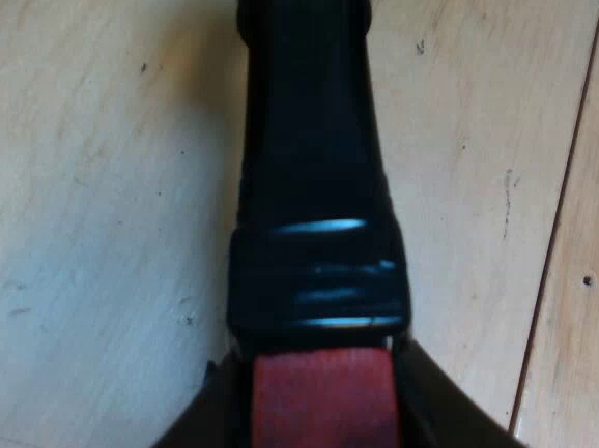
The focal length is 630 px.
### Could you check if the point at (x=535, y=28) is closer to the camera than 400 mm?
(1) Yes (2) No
(1) Yes

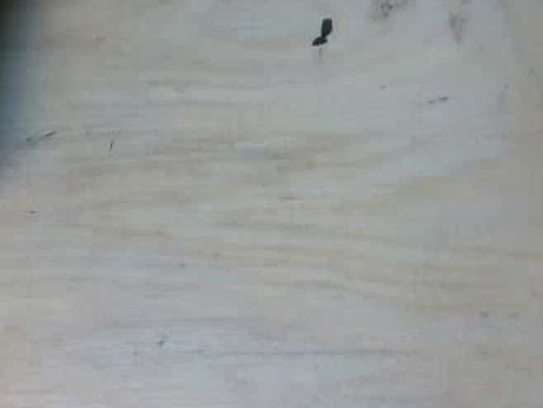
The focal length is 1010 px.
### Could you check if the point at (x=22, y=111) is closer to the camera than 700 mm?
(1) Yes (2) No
(1) Yes

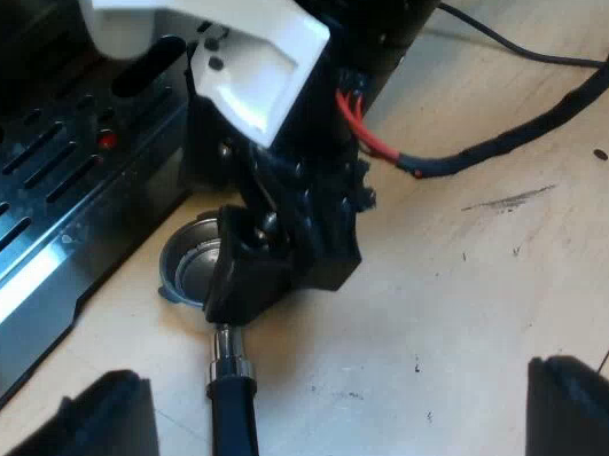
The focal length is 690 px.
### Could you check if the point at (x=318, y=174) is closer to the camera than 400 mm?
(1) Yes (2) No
(1) Yes

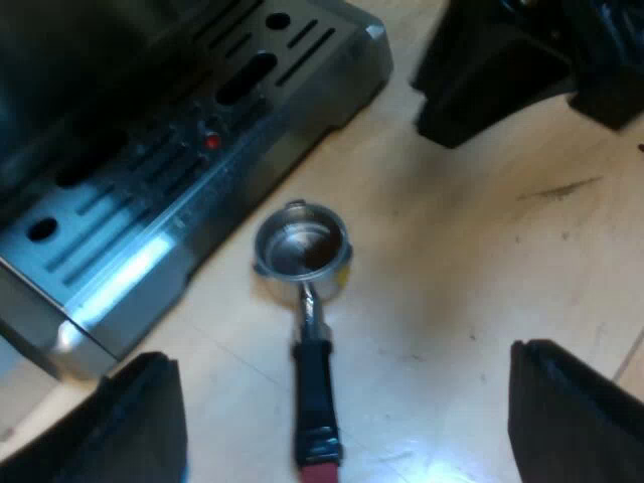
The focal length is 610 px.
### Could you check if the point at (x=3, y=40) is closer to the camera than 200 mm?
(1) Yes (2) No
(2) No

